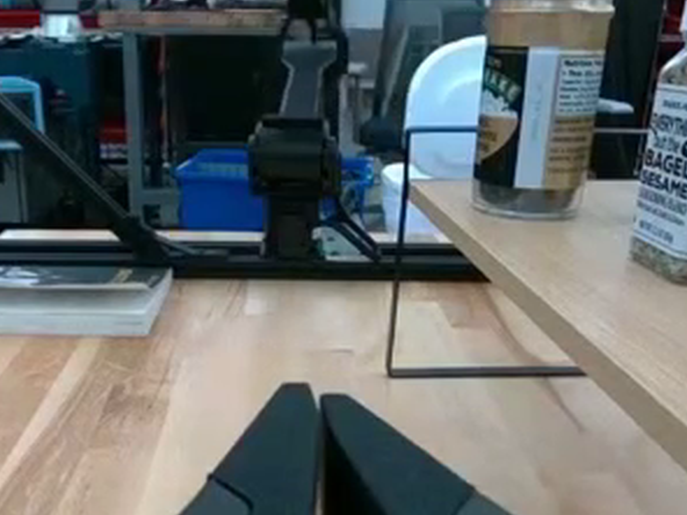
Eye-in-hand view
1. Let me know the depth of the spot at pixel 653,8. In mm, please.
4350 millimetres
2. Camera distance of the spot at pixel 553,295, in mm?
297 millimetres
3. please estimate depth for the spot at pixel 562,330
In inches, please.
10.8 inches
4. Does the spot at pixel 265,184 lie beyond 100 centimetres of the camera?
no
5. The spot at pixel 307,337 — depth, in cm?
61.9 centimetres
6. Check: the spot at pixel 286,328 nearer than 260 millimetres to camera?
no
